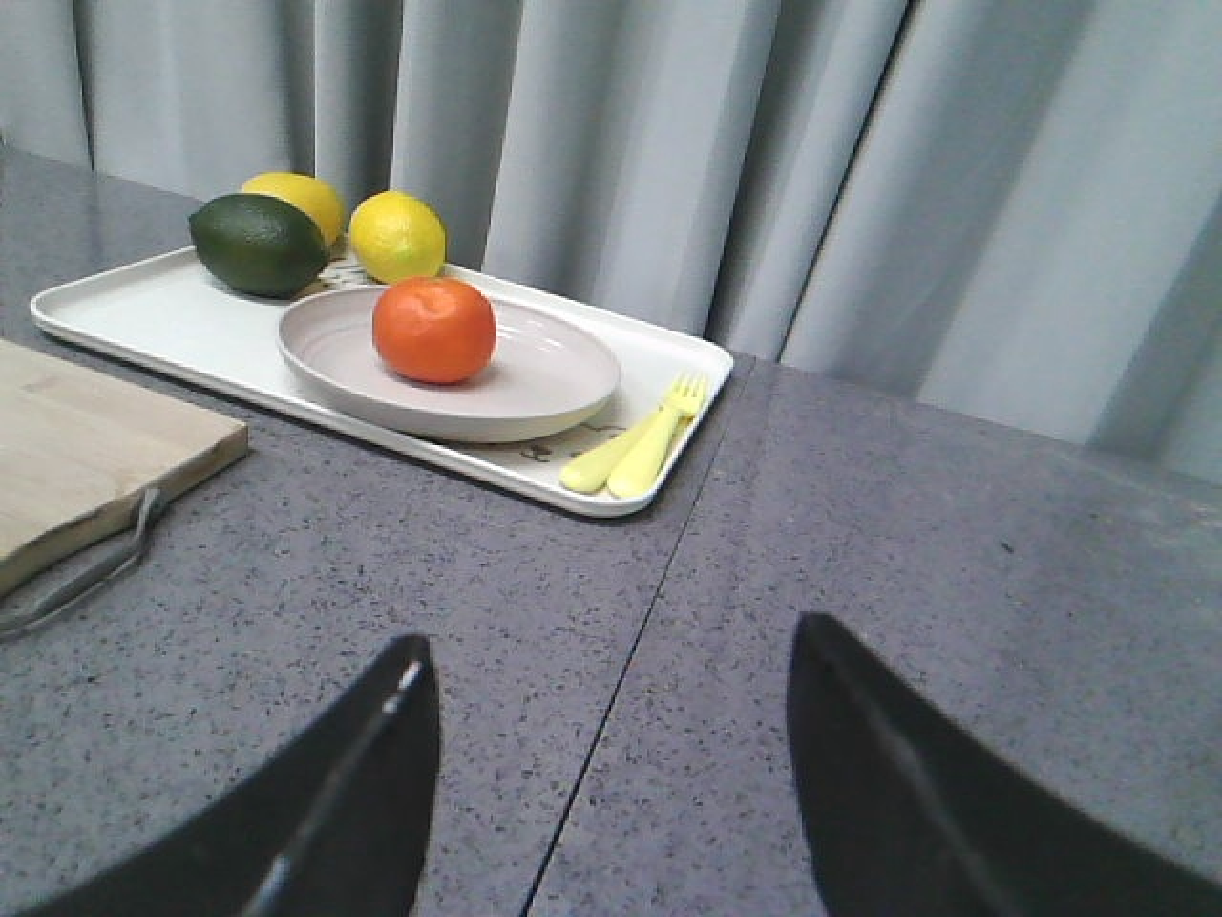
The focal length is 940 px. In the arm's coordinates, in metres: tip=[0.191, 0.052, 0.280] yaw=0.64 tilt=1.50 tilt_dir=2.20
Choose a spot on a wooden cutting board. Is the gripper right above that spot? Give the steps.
Wooden cutting board: pixel (90, 438)
Going straight down, the gripper lands: below the image
Gap right in the image ≈ -0.217 m
Gap up in the image ≈ 0.286 m
Image right, in the arm's axes = (cos(yaw), sin(yaw)) = (cos(0.64), sin(0.64)) = (0.802, 0.597)
Image up, in the arm's axes = (-sin(yaw), cos(yaw)) = (-0.597, 0.802)
Move = gap right · image right + gap up · image up = -0.217 · (0.802, 0.597) + 0.286 · (-0.597, 0.802) = (-0.345, 0.100) m
Target = tip + move = (0.191, 0.052) + (-0.345, 0.100) = (-0.154, 0.152) m
Length of the move = √((-0.345)² + 0.100²) = 0.359 m
Lined up (within 0.02 m)? 0.359 ≥ 0.02, so no
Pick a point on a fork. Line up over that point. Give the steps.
Fork: pixel (634, 476)
Going straight down, the gripper lands: below the image
Gap right in the image ≈ 0.029 m
Gap up in the image ≈ 0.341 m
Image right, in the arm's axes = (cos(yaw), sin(yaw)) = (cos(0.64), sin(0.64)) = (0.802, 0.597)
Image up, in the arm's axes = (-sin(yaw), cos(yaw)) = (-0.597, 0.802)
Move = gap right · image right + gap up · image up = 0.029 · (0.802, 0.597) + 0.341 · (-0.597, 0.802) = (-0.180, 0.291) m
Target = tip + move = (0.191, 0.052) + (-0.180, 0.291) = (0.011, 0.343) m
Length of the move = √((-0.180)² + 0.291²) = 0.342 m
Already lined up (within 0.02 m)? 0.342 ≥ 0.02, so no
